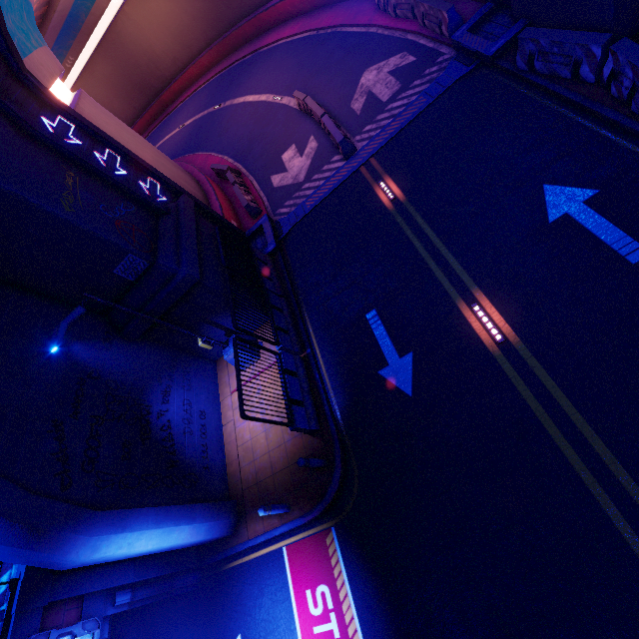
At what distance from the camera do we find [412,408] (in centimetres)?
820

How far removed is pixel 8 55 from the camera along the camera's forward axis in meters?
8.84

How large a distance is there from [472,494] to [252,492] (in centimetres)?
655

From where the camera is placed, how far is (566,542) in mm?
5719

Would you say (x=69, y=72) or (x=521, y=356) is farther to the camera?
(x=69, y=72)

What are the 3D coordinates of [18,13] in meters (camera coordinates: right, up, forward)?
(-10.56, 10.73, 11.20)

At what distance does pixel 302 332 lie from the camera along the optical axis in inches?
444

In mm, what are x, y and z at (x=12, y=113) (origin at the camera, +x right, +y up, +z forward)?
(-7868, 5283, 8188)

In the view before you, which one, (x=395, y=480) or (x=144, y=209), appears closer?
(x=395, y=480)

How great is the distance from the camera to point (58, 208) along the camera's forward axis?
26.3 feet

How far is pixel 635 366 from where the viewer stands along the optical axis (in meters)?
5.99

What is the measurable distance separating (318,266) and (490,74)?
27.9 ft

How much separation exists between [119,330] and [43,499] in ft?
17.8

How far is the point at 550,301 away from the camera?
284 inches

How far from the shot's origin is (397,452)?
26.3 ft

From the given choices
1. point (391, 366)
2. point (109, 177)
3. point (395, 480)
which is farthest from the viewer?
point (109, 177)

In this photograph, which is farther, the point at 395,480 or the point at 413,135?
the point at 413,135

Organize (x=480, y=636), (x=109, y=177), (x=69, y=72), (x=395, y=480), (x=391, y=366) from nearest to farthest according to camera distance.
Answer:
1. (x=480, y=636)
2. (x=395, y=480)
3. (x=391, y=366)
4. (x=109, y=177)
5. (x=69, y=72)

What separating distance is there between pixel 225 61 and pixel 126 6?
9760mm

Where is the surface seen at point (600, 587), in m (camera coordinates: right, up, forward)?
(4.66, -4.45, 5.30)

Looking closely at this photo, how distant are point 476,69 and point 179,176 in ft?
45.4

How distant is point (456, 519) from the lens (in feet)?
22.3

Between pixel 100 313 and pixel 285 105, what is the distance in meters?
16.1
